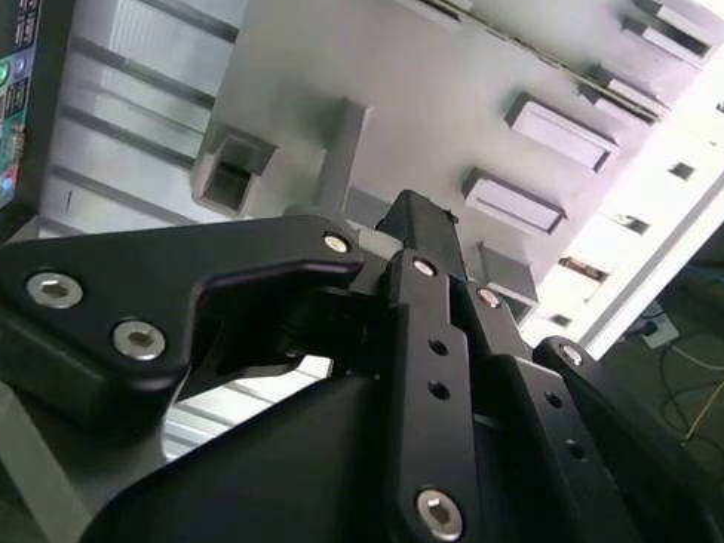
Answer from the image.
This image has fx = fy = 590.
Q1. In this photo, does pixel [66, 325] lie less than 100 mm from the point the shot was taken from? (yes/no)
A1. yes

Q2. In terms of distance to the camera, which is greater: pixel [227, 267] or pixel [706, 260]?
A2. pixel [706, 260]

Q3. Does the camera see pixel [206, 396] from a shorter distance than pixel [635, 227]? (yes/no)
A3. no

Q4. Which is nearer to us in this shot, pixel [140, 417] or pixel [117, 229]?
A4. pixel [140, 417]

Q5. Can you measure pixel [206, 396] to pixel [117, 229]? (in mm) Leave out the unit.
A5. 149

